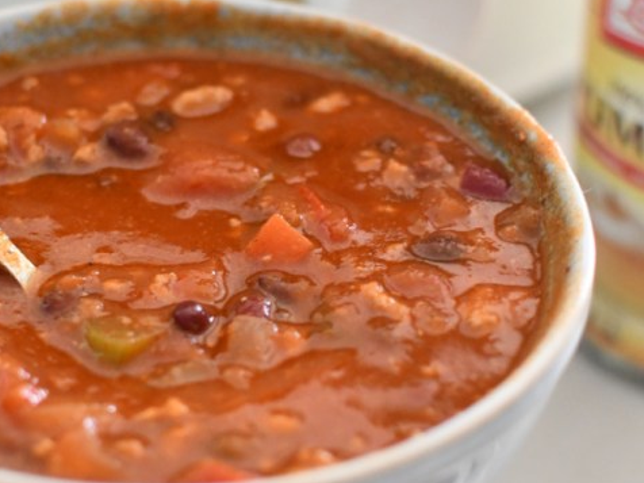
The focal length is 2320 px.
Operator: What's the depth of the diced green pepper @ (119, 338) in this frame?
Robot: 42.8 cm
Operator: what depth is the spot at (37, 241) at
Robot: 45.9 cm
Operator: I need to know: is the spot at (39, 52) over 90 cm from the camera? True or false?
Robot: false
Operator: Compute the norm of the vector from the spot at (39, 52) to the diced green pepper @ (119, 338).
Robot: 10.0 cm
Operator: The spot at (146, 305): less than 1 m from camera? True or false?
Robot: true
